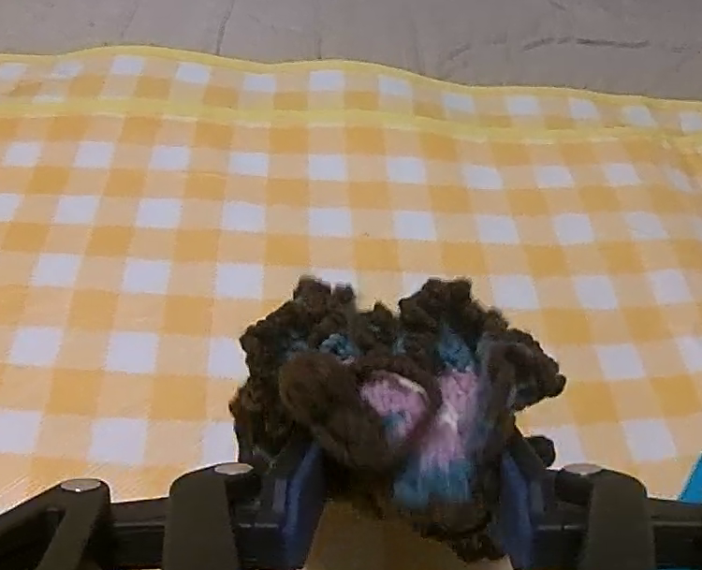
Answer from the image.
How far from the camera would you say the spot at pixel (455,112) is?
38.6 centimeters
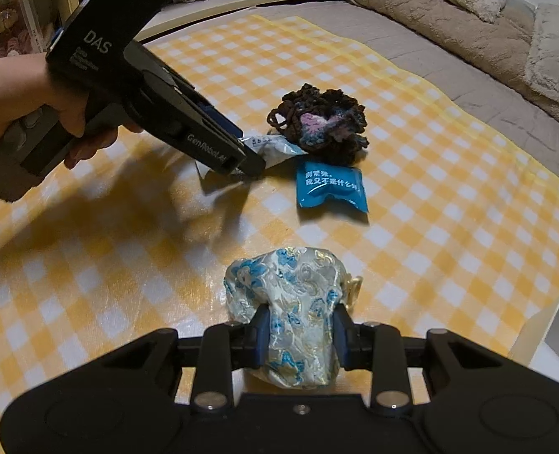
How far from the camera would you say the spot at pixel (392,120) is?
33.8 centimeters
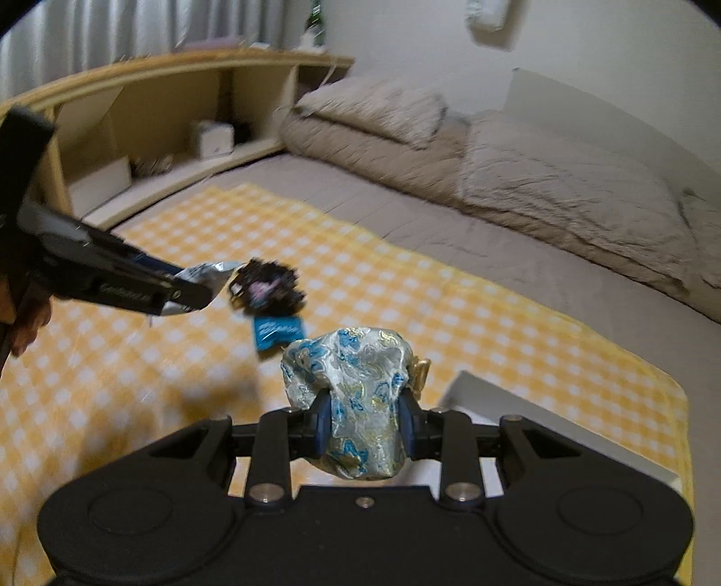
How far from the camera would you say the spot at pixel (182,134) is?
76.7 centimeters
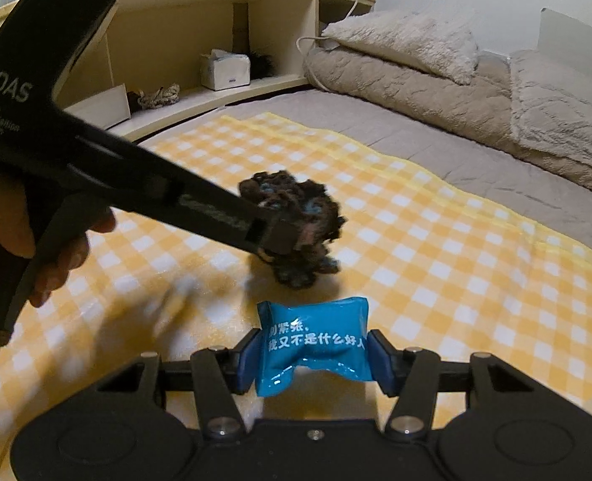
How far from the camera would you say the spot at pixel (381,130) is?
52.7 centimeters
